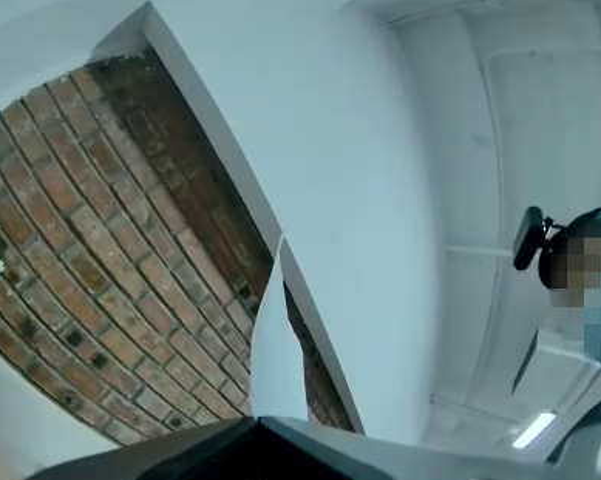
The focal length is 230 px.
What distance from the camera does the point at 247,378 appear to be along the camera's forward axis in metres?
0.643

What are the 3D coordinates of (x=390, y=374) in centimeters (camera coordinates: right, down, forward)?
(53.3, 71.8, 115.8)

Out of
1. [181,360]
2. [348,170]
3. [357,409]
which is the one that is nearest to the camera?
[181,360]

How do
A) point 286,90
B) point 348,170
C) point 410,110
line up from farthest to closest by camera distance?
point 410,110, point 348,170, point 286,90

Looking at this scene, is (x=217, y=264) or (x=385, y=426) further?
(x=385, y=426)

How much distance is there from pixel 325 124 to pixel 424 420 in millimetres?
3630

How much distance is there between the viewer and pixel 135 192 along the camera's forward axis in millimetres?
450

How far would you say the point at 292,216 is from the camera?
1.957 feet

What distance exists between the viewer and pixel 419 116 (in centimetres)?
142.8

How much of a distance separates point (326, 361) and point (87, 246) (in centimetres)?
87.1

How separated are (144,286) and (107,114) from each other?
41.0 cm

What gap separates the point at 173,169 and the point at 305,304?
529mm

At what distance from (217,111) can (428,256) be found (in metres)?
1.498

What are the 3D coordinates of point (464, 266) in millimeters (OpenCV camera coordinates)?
(1427, 163, 1904)

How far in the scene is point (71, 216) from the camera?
345 millimetres

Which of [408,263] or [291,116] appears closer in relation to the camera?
[291,116]

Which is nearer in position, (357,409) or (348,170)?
(348,170)

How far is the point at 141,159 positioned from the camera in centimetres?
46.3

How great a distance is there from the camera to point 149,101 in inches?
18.82

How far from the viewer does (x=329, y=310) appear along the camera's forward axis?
2.337 feet

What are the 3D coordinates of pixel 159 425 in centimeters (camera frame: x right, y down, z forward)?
(-36.3, 48.4, 41.5)

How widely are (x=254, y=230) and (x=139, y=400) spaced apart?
0.568 m

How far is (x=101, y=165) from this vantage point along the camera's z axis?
39.6 cm
